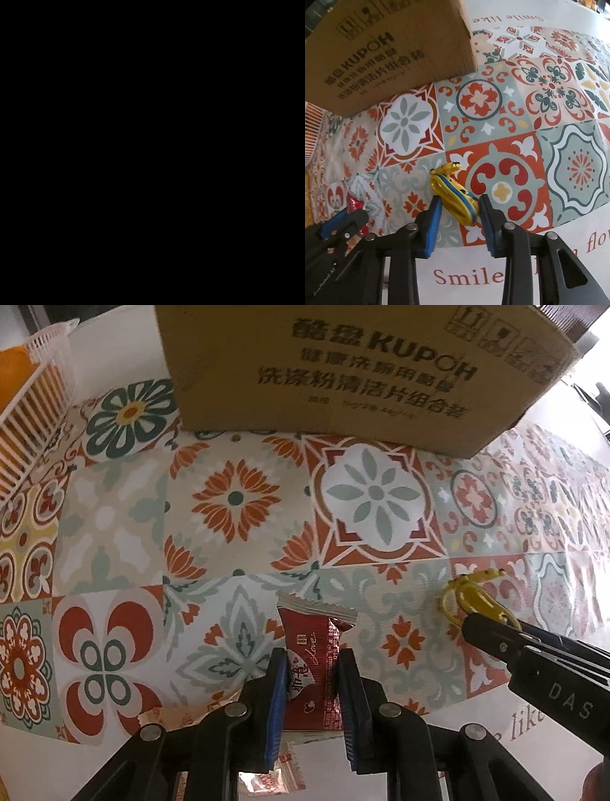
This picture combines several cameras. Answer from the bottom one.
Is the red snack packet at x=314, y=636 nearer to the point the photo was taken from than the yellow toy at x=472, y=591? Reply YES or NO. YES.
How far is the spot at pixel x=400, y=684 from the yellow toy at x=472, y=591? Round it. 7 cm.
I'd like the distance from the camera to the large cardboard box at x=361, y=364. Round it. 13 cm.
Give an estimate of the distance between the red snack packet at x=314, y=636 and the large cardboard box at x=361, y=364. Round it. 14 cm.
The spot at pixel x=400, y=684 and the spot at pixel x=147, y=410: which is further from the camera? The spot at pixel x=147, y=410.
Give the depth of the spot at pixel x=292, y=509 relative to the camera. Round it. 17 cm.
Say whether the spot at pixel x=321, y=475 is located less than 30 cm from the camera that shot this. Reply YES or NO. YES.
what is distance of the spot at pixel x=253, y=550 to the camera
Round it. 16 cm.
